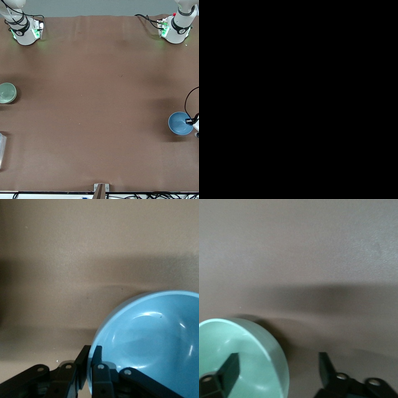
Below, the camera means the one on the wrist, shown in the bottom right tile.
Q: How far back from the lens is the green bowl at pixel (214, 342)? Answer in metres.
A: 0.208
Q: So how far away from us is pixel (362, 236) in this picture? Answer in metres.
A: 0.151
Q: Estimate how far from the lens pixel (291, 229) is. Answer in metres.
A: 0.174
